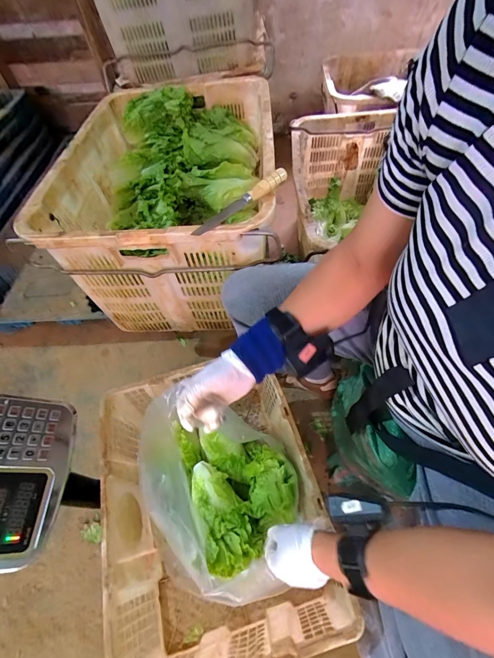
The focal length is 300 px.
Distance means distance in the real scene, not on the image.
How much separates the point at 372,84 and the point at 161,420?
130.8 cm

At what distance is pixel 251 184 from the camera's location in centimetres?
79.0

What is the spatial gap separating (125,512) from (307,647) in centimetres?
34.2

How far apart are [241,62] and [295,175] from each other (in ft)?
1.27

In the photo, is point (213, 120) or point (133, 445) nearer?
point (133, 445)

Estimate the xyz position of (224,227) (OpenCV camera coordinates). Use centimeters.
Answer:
(-3.6, -16.5, 48.9)

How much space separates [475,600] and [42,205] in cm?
82.1

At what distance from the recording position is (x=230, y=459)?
2.003 feet

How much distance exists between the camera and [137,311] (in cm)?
72.1

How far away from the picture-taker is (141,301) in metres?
0.69

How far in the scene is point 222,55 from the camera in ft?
2.90

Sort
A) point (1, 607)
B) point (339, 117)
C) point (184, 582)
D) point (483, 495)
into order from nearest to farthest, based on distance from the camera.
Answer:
point (483, 495) < point (184, 582) < point (1, 607) < point (339, 117)

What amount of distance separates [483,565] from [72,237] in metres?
0.65

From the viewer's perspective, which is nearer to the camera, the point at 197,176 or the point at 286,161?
the point at 197,176

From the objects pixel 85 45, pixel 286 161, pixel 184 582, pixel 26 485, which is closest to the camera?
pixel 26 485

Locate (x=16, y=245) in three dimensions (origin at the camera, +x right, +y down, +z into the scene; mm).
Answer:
(-410, -149, 537)

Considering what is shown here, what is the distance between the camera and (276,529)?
46.7 cm

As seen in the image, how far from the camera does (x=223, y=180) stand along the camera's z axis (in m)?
0.78

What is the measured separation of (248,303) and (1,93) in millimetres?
1430

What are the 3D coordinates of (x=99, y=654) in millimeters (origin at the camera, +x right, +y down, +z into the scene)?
(-287, 635, 588)

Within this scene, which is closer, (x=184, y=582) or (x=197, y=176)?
(x=184, y=582)

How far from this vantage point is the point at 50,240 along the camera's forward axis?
20.25 inches

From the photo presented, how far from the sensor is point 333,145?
1.10 m
